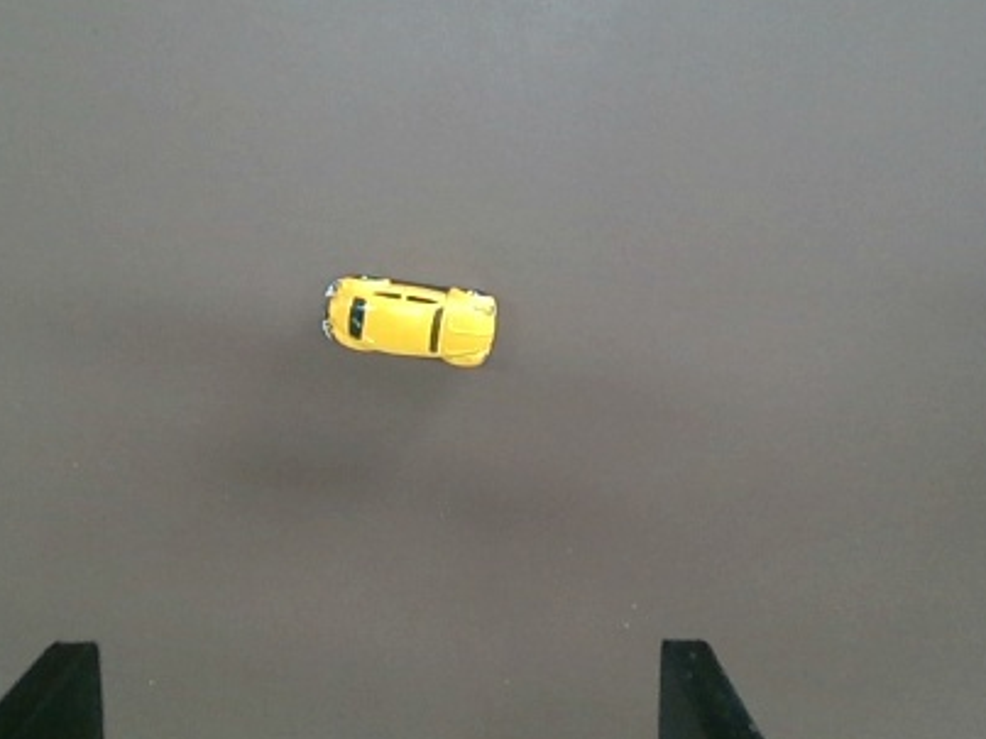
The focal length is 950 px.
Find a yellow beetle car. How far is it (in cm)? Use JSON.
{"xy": [390, 316], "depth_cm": 58.7}
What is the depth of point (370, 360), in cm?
62.8
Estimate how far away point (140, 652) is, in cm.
66.4
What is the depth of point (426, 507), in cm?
64.5
